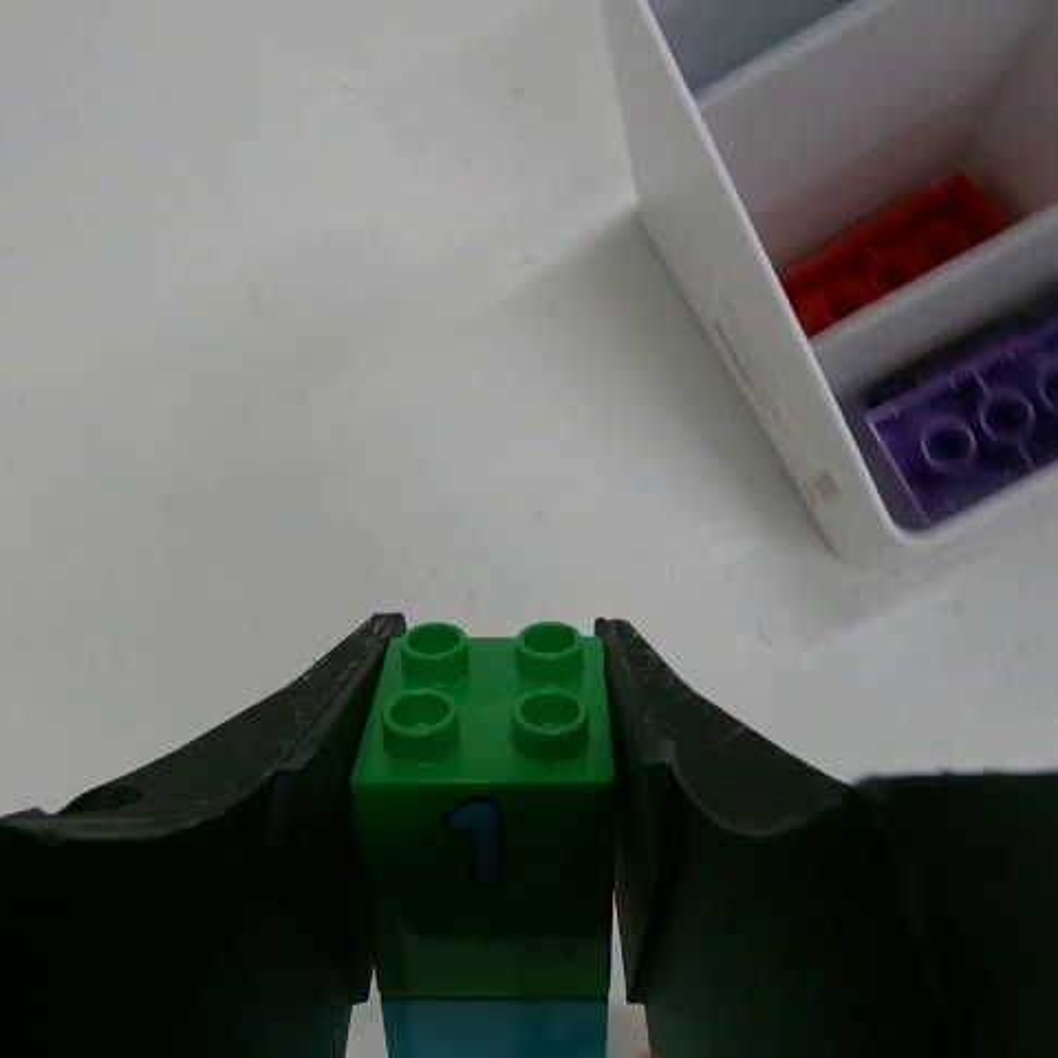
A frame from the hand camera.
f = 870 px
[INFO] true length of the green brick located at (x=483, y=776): 48 millimeters
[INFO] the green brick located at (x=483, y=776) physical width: 30 millimeters
